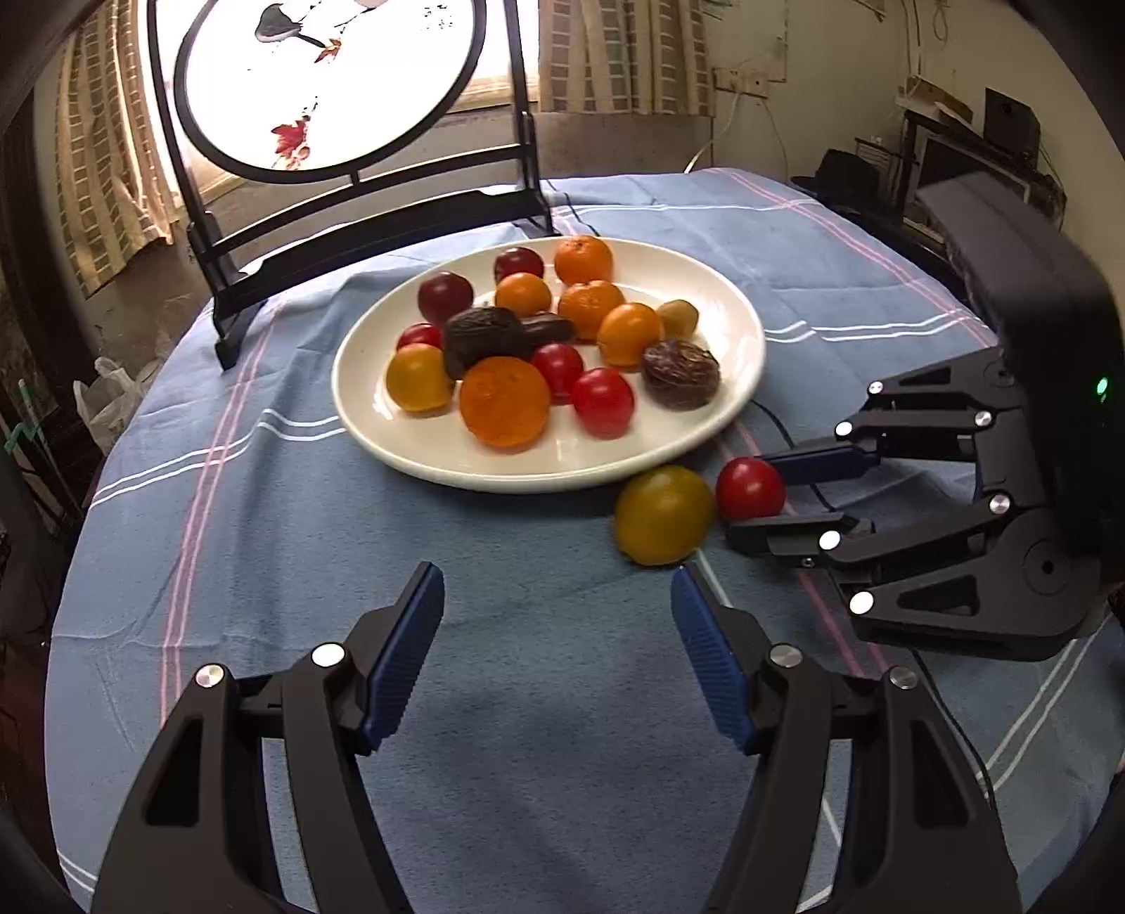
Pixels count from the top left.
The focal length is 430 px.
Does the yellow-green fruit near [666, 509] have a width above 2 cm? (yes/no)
yes
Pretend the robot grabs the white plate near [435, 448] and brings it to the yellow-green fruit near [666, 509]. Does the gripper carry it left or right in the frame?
right
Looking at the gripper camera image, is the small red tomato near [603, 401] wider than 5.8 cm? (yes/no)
no
